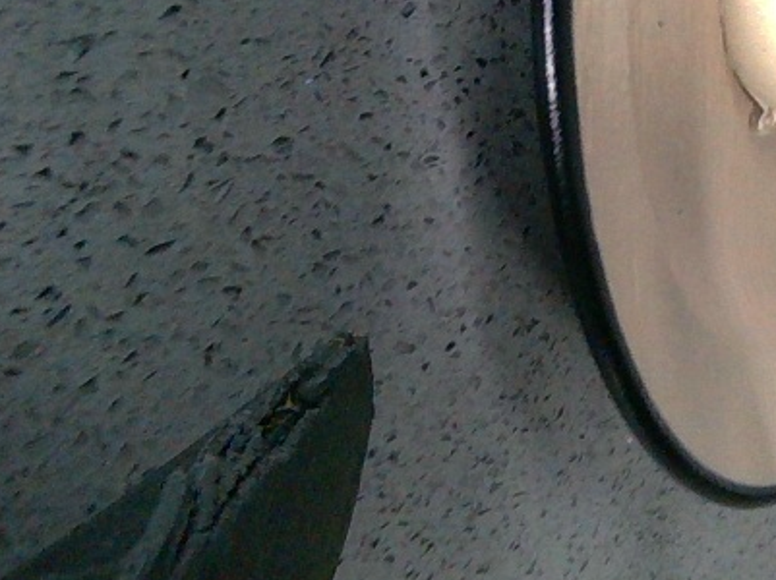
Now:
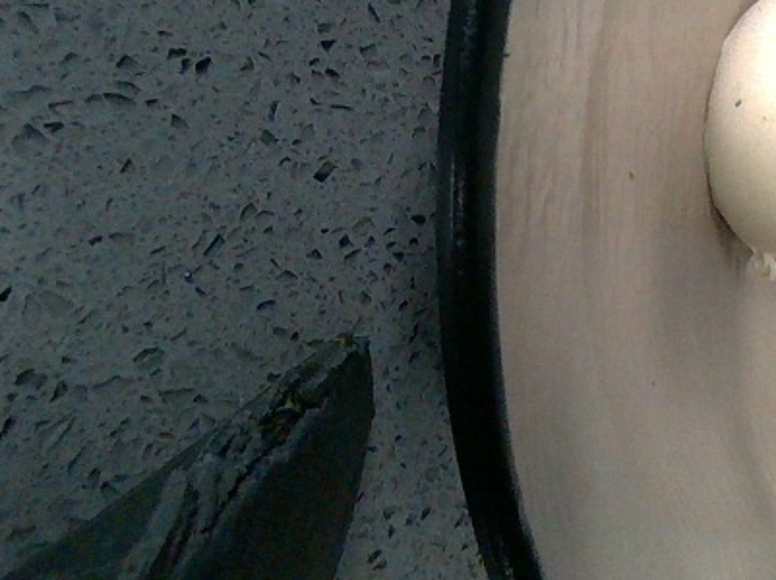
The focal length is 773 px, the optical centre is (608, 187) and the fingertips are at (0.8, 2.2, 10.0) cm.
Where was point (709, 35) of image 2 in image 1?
out of view
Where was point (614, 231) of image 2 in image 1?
[645, 74]
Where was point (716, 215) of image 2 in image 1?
[731, 72]
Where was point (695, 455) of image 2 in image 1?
[713, 280]
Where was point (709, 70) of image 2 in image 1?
out of view
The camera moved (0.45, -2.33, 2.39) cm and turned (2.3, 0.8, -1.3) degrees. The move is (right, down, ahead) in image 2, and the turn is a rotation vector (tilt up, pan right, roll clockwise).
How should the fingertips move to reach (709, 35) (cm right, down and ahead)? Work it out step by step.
Same point in image 1: out of view, so can't triangulate
Depth ~ 14.9 cm
Right of the camera = (x - centre x) * depth / focal length = (709 - 608) * 14.9 / 773 = 1.9 cm
Down from the camera = (y - centre y) * depth / focal length = (35 - 187) * 14.9 / 773 = -2.9 cm
Offset = (right, down, depth) - fingertips = (1.9, -2.9, 14.9) - (0.8, 2.2, 10.0) = (1.1, -5.1, 4.9) cm
Between the fingers? no
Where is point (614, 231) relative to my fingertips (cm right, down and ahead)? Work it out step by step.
Same point in image 1: (645, 74)
Lens distortion: small
Without the rotation = (645, 74) rotated by (-2.3, -0.8, 1.3) degrees = (636, 106)
Disparity in y = 106 - 231 = -125 px
Pixels from centre = 106 - 187 = -81 px
Depth = (focal length * move down - pixels from centre * move ahead) / disparity = (773 * (-2.33) - (-81) * 2.39) / (-125) = (-1801.09 - (-193.59)) / (-125) = -1607.5 / (-125) = 12.9 cm
Right of the camera = (x - centre x) * depth / focal length = (614 - 608) * 12.9 / 773 = 0.1 cm
Down from the camera = (y - centre y) * depth / focal length = (231 - 187) * 12.9 / 773 = 0.7 cm
Offset = (right, down, depth) - fingertips = (0.1, 0.7, 12.9) - (0.8, 2.2, 10.0) = (-0.7, -1.5, 2.9) cm
Between the fingers? no
